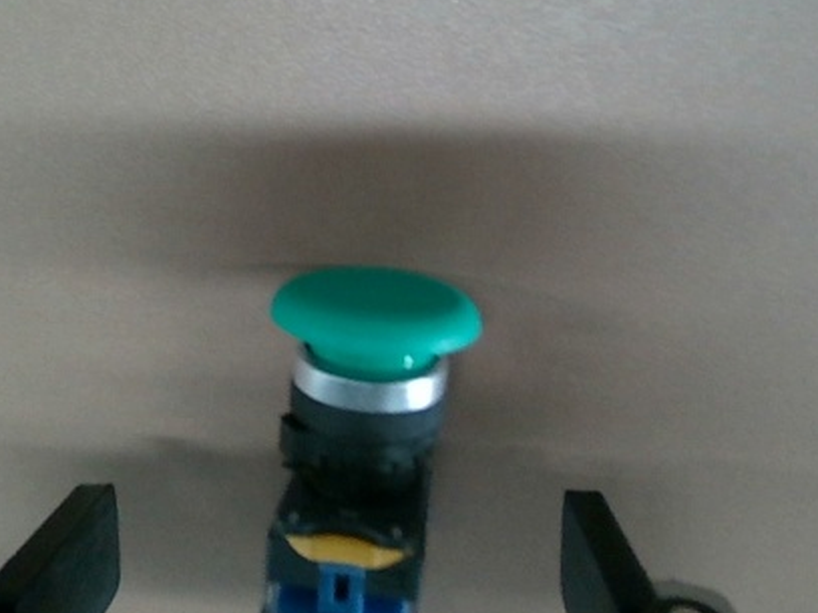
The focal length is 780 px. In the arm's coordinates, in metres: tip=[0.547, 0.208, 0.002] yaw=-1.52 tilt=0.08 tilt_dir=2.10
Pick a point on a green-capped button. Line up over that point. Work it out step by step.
Green-capped button: pixel (360, 449)
Where the gripper would land: (347, 511)
Gap right in the picture ~ 0.006 m
Gap up in the picture ~ 0.026 m
Picture right, in the arm's axes = (cos(yaw), sin(yaw)) = (cos(-1.52), sin(-1.52)) = (0.051, -0.999)
Picture up, in the arm's axes = (-sin(yaw), cos(yaw)) = (0.999, 0.051)
Move = gap right * picture right + gap up * picture up = 0.006 * (0.051, -0.999) + 0.026 * (0.999, 0.051) = (0.026, -0.005) m
New position = tip + move = (0.547, 0.208) + (0.026, -0.005) = (0.573, 0.203) m
Length of the move = sqrt(0.026**2 + (-0.005)**2) = 0.026 m
Lined up already (within 0.02 m)? 0.026 >= 0.02, so no
